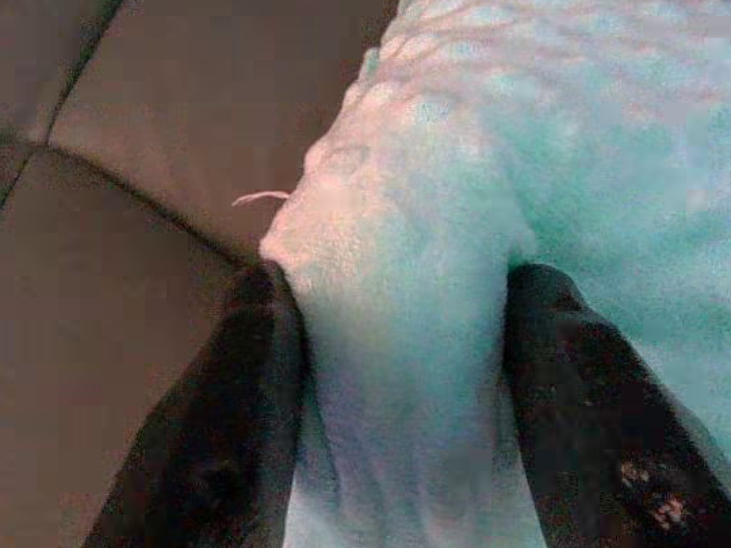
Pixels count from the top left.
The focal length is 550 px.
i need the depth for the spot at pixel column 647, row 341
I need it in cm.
10.0 cm
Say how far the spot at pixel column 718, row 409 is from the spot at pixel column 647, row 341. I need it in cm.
1.6 cm
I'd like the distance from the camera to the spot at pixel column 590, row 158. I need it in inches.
3.8 in
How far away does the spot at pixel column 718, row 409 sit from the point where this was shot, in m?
0.097 m
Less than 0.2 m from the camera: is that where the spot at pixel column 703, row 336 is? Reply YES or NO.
YES
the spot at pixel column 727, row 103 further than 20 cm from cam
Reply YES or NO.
NO
